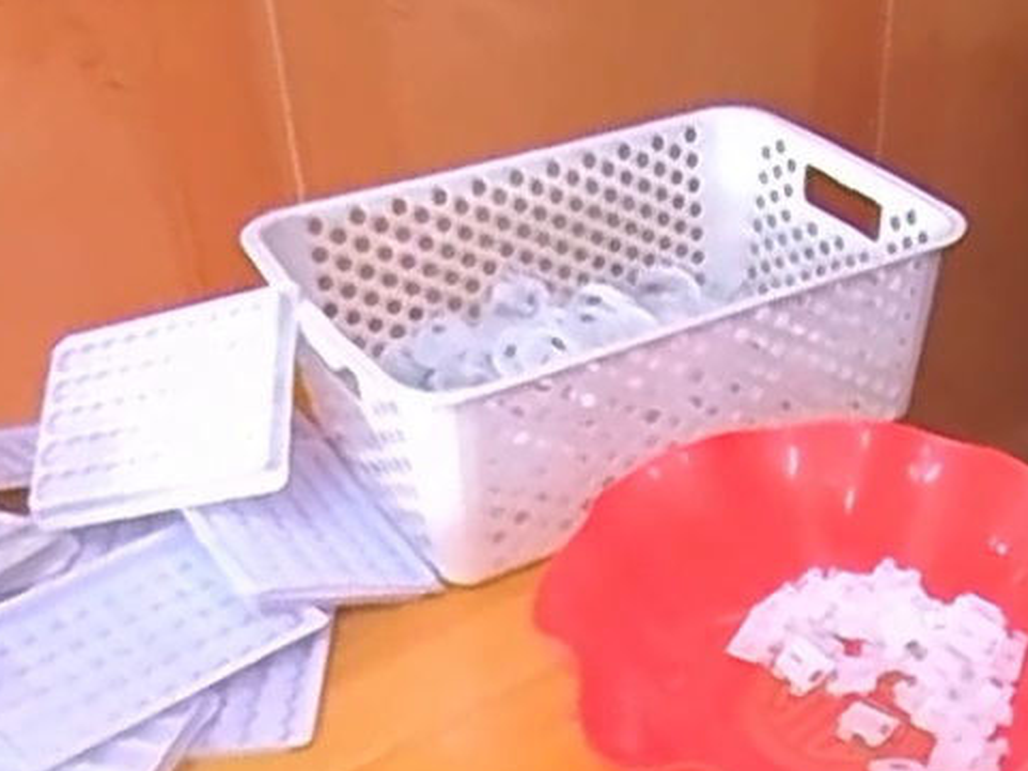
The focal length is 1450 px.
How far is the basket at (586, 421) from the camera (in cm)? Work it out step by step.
Edge pixels: (329, 440), (936, 197)
Physical size ≈ 32.9 cm
Size in the image = √((936 - 329)² + (440 - 197)²) = 654 px
Distance = focal length × physical size / size in the image = 1450 × 32.9 / 654 = 72.9 cm
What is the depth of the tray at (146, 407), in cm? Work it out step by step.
Edge pixels: (41, 407), (293, 407)
Physical size ≈ 11.0 cm
Size in the image = 293 - 41 = 252 px
Distance = focal length × physical size / size in the image = 1450 × 11.0 / 252 = 63.3 cm
